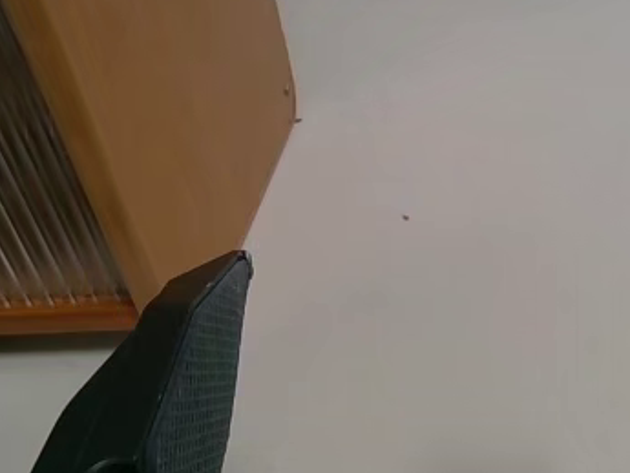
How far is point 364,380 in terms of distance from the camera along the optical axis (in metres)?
0.20

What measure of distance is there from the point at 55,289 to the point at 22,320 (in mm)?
15

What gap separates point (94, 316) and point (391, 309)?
0.288 feet

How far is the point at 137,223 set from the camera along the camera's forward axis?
0.19 metres

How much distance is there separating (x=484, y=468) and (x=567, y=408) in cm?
2.8

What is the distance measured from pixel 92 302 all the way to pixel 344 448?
8.7 cm

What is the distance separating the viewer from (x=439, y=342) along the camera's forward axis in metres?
0.21

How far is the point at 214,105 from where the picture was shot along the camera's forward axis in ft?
0.81

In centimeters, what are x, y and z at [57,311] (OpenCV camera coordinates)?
(-7.5, 2.2, 22.2)

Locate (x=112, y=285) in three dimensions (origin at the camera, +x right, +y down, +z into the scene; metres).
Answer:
(-0.058, 0.014, 0.214)

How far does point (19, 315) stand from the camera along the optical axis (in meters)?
0.23

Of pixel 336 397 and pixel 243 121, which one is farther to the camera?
pixel 243 121

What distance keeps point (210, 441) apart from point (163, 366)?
0.01 metres

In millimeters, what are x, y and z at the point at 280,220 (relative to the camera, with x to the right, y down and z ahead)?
(-12, -6, 263)

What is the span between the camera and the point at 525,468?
0.549 feet

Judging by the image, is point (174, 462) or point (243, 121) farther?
point (243, 121)

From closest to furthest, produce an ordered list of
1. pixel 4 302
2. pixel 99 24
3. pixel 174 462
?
pixel 174 462 → pixel 99 24 → pixel 4 302

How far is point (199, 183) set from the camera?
0.23 m

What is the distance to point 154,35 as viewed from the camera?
0.21 m

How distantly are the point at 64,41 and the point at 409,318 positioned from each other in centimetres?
12.0

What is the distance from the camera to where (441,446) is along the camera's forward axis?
17.8 cm

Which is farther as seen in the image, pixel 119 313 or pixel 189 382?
pixel 119 313

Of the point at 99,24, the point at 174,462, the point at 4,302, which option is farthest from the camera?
the point at 4,302
